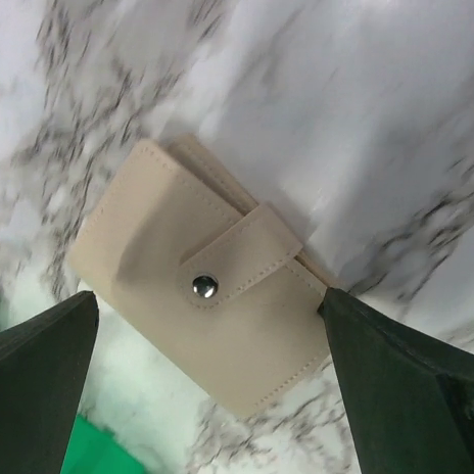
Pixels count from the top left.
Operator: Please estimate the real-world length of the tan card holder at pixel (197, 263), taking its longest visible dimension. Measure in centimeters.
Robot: 10.8 cm
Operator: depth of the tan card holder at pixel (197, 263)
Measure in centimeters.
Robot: 14.5 cm
